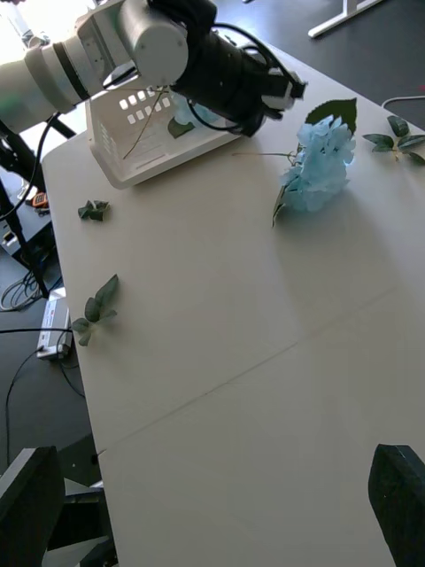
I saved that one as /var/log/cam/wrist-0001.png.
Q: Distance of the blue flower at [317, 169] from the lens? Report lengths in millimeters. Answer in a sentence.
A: Its depth is about 536 mm.
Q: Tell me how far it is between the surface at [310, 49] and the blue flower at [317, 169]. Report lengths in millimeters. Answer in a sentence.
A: It's about 2364 mm.
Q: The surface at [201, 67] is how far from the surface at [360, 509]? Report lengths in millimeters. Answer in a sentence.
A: I get 548 mm.
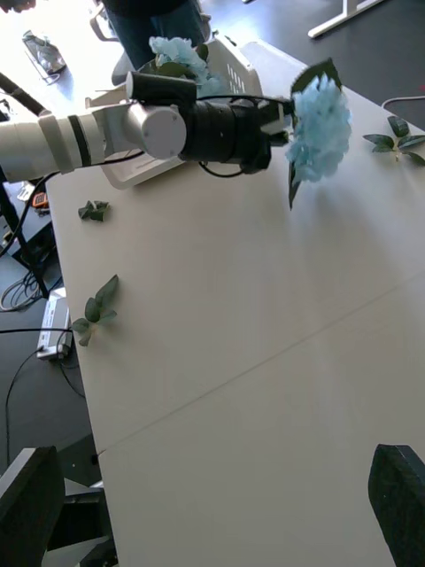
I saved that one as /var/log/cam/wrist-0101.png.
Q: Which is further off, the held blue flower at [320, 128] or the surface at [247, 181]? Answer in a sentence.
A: The surface at [247, 181] lies farther out.
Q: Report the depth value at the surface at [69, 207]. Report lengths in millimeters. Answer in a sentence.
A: The surface at [69, 207] sits about 830 mm away.
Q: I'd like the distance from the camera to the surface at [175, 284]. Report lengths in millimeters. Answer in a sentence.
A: That's 604 mm.
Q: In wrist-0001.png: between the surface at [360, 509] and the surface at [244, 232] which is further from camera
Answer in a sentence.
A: The surface at [244, 232] is farther.
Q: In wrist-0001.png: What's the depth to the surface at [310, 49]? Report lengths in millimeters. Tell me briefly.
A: 2344 mm or so.
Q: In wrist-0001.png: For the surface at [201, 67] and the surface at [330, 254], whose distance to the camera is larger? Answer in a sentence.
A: The surface at [330, 254], it's more distant.
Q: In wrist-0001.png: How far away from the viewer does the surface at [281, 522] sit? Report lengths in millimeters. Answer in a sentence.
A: I'd estimate 380 mm.
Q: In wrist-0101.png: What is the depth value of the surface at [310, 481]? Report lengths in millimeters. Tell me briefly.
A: 393 mm, roughly.
